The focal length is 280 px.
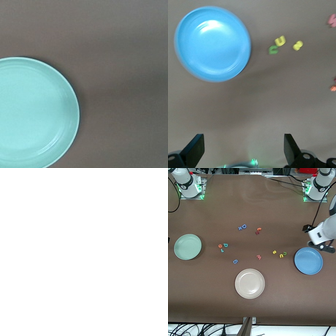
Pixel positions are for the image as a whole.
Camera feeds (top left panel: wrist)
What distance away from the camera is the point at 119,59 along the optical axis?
0.471m

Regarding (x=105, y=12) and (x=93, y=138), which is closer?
(x=105, y=12)

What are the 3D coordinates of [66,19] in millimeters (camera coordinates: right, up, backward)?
(-27, 99, -435)

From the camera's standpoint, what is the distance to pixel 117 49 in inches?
18.35

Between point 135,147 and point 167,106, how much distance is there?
9.1 cm

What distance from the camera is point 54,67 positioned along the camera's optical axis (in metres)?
0.451

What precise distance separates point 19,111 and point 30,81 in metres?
0.054

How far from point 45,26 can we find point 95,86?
127 mm

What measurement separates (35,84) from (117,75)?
0.135m

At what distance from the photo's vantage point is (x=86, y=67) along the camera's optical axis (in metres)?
0.463

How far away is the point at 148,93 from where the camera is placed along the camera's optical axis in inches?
19.63

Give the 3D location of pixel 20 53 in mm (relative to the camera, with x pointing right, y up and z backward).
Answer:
(-99, 48, -432)

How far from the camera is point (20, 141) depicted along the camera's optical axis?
1.531ft

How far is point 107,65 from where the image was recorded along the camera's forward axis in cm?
46.9

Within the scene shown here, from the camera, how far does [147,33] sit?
47.1cm

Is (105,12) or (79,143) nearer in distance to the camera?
(105,12)

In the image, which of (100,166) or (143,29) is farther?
(100,166)
